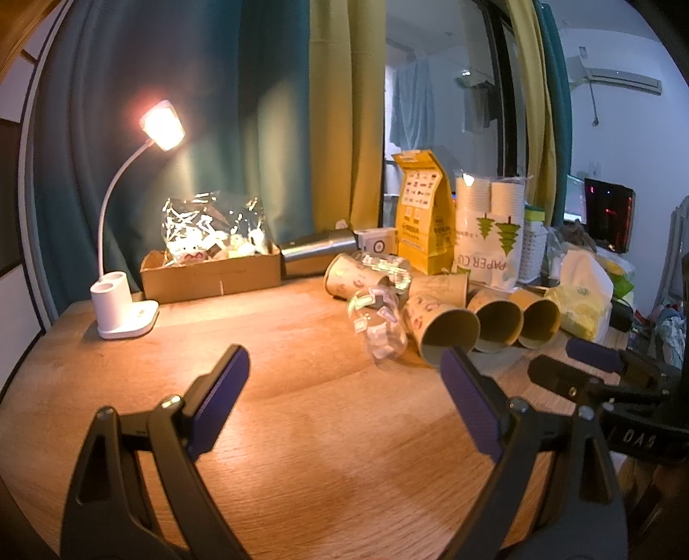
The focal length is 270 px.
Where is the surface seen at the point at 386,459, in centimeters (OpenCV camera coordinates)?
(3.4, 13.5, 16.3)

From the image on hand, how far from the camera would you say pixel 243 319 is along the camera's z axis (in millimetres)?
361

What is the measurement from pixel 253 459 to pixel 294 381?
9.8 cm

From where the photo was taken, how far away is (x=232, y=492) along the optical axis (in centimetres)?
12.7

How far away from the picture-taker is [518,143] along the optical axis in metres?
1.000

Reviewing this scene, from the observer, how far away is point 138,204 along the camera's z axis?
1.255 ft

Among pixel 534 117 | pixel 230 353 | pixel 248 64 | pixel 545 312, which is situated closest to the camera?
pixel 230 353

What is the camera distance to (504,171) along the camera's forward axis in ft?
3.400

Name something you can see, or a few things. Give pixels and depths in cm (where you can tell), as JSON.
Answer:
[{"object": "clear cup", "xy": [381, 331]}, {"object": "bag", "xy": [215, 228], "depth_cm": 44.8}, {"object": "lit white desk lamp", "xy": [125, 310], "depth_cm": 30.3}, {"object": "steel flask", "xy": [318, 254], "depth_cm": 51.2}]

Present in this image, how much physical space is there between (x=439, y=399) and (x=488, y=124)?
2.125 meters

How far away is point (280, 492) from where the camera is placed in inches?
5.27

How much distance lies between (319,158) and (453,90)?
1.671m

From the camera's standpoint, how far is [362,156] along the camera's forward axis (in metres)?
0.527

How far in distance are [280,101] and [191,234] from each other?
11.41 inches

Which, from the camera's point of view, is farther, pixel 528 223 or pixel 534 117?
pixel 534 117

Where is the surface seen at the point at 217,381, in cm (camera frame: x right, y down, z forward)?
(-4.5, 3.7, 8.4)

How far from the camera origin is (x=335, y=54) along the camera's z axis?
381 mm

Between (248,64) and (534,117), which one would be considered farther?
(534,117)
